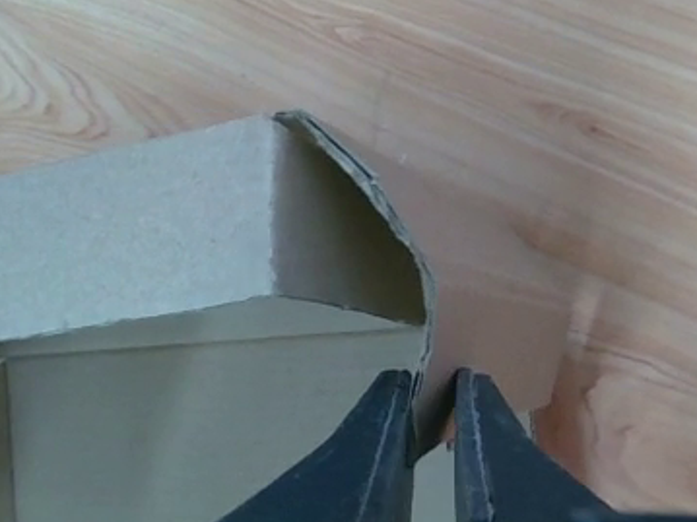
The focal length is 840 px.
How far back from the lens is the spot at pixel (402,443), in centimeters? 11
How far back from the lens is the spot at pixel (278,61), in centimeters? 29
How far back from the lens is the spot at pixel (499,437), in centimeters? 11
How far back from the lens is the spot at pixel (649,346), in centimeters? 24
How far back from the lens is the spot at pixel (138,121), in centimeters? 31
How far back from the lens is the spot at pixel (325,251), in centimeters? 14
